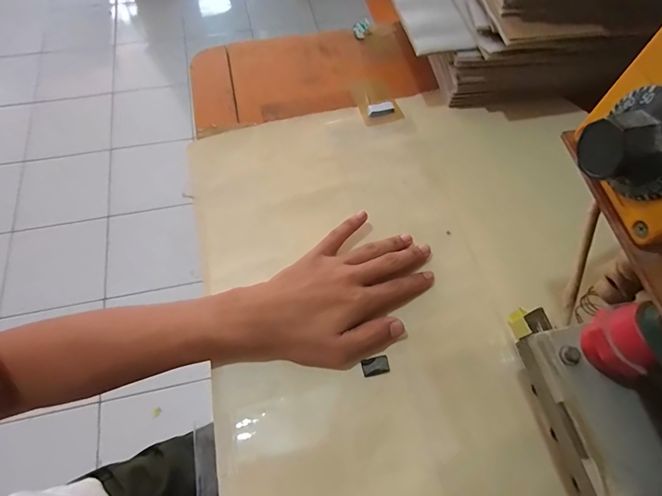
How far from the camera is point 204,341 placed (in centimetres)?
31.2

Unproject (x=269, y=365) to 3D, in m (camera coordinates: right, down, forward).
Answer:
(-0.053, 0.103, 0.336)

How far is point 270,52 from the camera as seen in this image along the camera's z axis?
517 mm

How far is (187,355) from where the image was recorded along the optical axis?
32.3cm

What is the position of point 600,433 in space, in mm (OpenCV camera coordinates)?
(154, 106, 221)

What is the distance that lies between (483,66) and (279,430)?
42.4 cm

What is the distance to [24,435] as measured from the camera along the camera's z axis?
3.497 feet

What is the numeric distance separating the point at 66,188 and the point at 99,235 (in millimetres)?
235

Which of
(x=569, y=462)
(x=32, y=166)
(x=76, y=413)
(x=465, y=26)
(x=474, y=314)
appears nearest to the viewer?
(x=569, y=462)

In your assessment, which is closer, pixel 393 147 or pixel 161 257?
pixel 393 147

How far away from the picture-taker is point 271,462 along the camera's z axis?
30.5 cm

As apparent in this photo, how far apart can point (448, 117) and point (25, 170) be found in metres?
1.726

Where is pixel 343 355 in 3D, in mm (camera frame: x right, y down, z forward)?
(10, 87, 312)

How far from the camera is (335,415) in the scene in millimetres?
320

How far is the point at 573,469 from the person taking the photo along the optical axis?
0.846 ft

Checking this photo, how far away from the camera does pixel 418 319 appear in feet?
1.168

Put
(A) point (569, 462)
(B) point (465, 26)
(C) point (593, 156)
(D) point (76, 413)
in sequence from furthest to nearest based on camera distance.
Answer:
(D) point (76, 413), (B) point (465, 26), (A) point (569, 462), (C) point (593, 156)

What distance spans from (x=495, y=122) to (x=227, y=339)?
1.316 ft

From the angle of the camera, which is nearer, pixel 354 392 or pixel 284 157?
pixel 354 392

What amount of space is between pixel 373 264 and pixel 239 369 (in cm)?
14.9

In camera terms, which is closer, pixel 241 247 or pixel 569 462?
pixel 569 462

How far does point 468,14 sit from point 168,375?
1.194m

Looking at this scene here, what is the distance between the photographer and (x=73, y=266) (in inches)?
60.80
